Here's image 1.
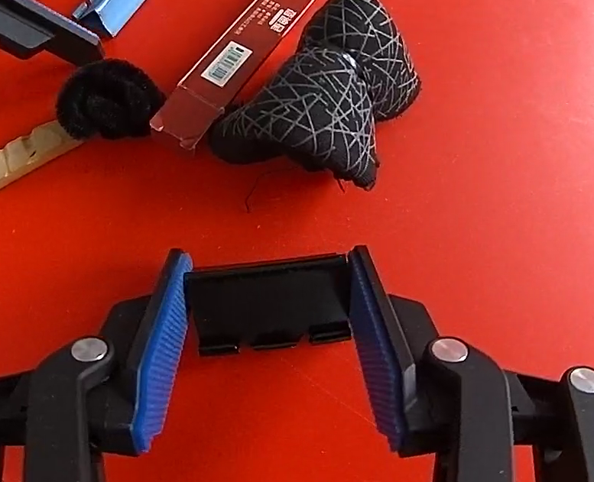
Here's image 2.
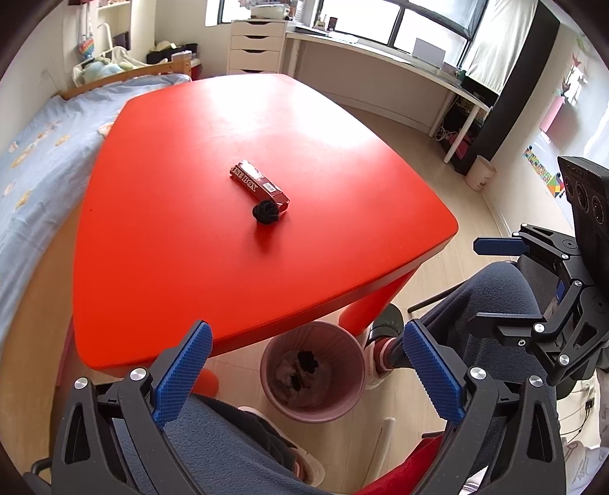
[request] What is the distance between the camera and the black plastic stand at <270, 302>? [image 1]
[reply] About 0.116 m
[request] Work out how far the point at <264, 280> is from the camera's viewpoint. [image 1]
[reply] About 0.115 m
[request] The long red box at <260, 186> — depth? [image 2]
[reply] About 0.260 m
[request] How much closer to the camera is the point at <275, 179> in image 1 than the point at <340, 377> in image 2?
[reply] 0.364 m
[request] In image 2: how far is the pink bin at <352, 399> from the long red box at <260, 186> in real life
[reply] About 0.413 m
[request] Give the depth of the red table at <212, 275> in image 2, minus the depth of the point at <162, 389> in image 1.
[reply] 0.118 m
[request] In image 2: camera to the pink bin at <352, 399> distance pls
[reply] About 0.391 m
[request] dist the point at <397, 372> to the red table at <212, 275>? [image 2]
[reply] About 0.659 m
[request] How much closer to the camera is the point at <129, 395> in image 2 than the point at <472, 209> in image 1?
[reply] 0.090 m
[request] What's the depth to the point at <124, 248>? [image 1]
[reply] About 0.133 m
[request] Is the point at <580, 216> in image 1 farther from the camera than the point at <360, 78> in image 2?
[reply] No
